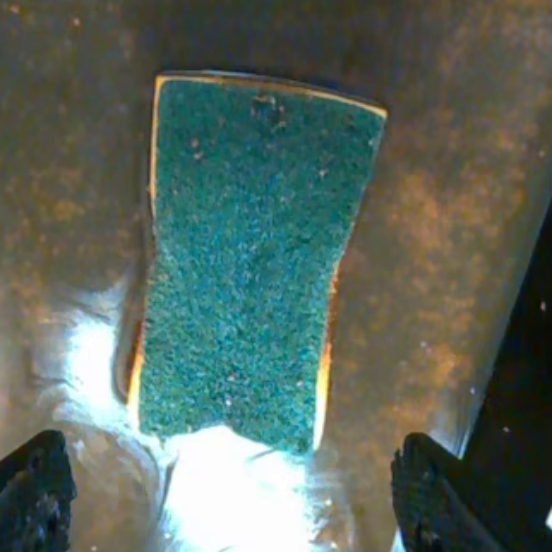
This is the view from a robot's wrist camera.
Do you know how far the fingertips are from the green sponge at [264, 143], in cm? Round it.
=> About 7 centimetres straight-line.
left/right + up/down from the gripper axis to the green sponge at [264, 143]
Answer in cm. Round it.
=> It's 1 centimetre right and 4 centimetres up.
